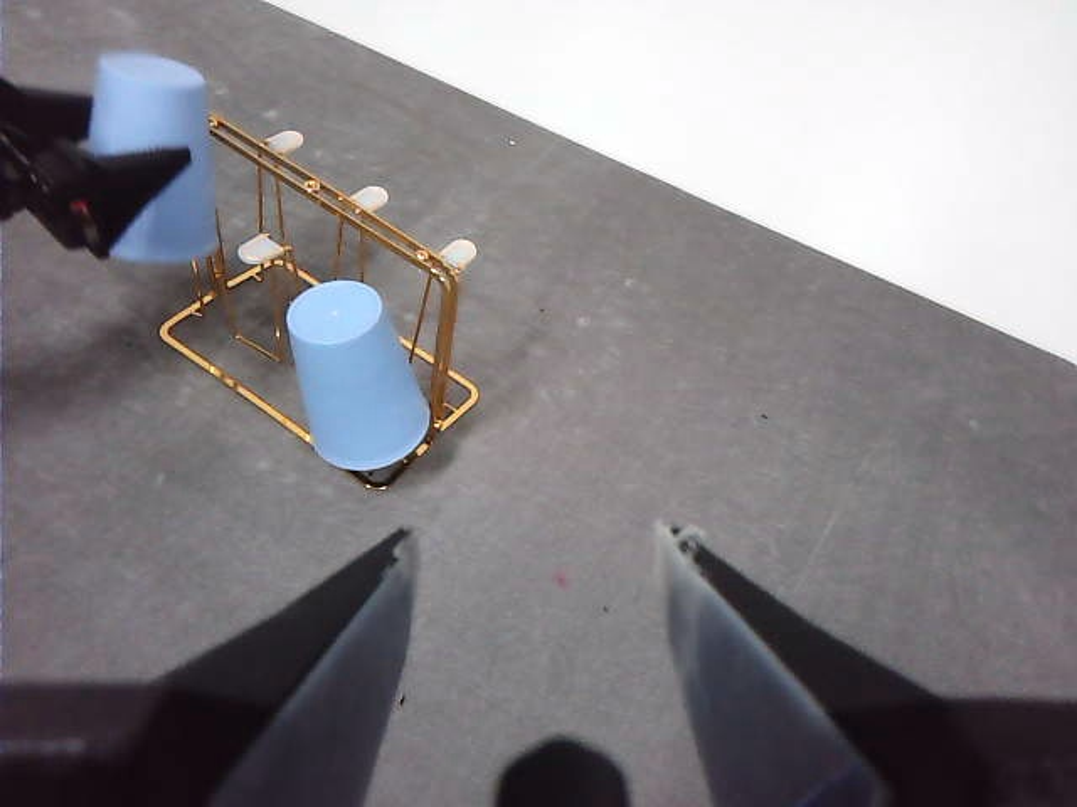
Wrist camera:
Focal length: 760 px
**Question:** What's the minimum gripper opening that fits around the pale blue ribbed cup at 367,411 in centimetres? Reply in plain English.
**Answer:** I'd put it at 6.6 centimeters.

**Question:** How long is the pale blue ribbed cup at 367,411 in reality in centimetres? Reply in plain English.
**Answer:** It comes to about 12.3 centimeters.

**Question:** Estimate the camera's range to the pale blue ribbed cup at 367,411. In centimetres, please. Reply in plain English.
**Answer:** 46.3 centimeters or so.

